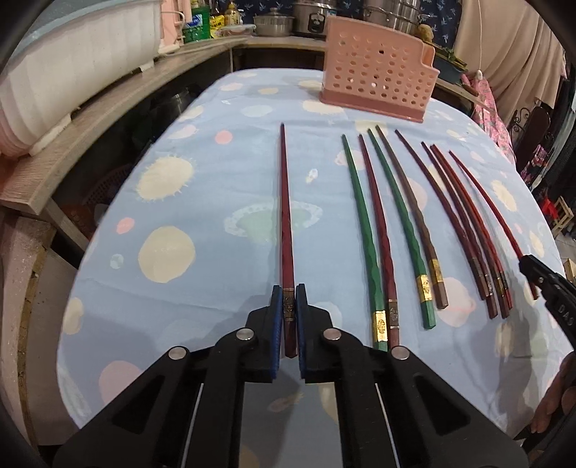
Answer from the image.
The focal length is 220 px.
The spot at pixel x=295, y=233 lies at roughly 6.3 inches from the camera.
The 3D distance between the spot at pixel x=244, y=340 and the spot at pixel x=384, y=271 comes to 4.3 inches.
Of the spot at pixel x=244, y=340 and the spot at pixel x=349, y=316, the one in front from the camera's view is the spot at pixel x=244, y=340.
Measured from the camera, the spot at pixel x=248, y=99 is 11.7 inches away.
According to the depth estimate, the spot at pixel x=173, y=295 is 5.1 inches from the camera.
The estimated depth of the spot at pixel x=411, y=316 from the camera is 5.0 inches.
